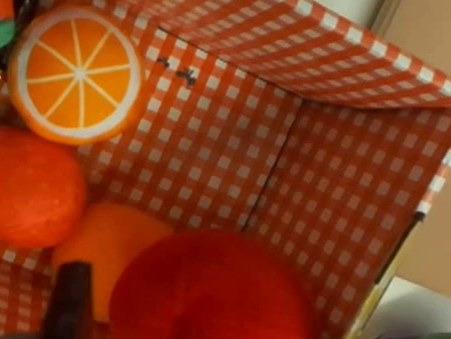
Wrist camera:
Question: Estimate the distance that separates the orange slice @ 74,77 and the red-checked rectangular basket @ 294,151. No need to be exact.
Answer: 12 centimeters

Question: I need the width of the orange slice @ 74,77. No need to be exact.
Answer: 5 centimeters

Question: What's the camera depth reading for the round red-orange soft toy @ 210,305? No need to be exact.
Answer: 25 centimeters

Question: Find the distance between the orange slice @ 74,77 and the camera. No need to be exact.
Answer: 28 centimeters

Question: What's the camera's distance to the red-checked rectangular basket? No need to be exact.
Answer: 34 centimeters

